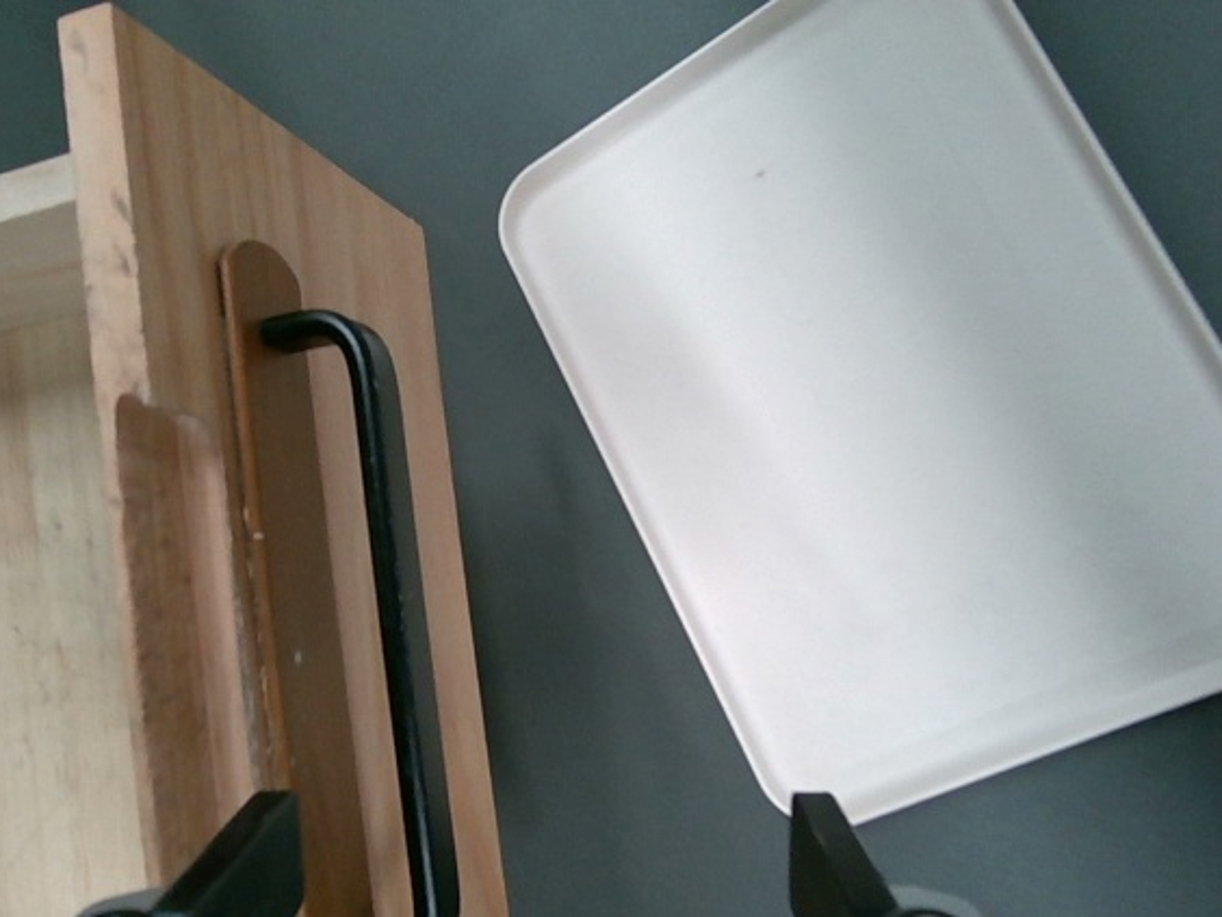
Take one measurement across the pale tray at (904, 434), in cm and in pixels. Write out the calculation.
Real size: about 27.7 cm
Opposite edges: (636, 522), (1171, 265)
Size in pixels = sqrt((1171 - 636)^2 + (522 - 265)^2) = 594 px
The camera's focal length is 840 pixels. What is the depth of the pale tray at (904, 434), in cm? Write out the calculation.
Depth = focal length * real size / size in pixels = 840 * 27.7 / 594 = 39.2 cm
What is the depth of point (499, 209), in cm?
47.6
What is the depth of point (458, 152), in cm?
48.4
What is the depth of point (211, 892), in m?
0.11
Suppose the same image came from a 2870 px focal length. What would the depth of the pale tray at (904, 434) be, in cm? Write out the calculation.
Depth = focal length * real size / size in pixels = 2870 * 27.7 / 594 = 133.8 cm
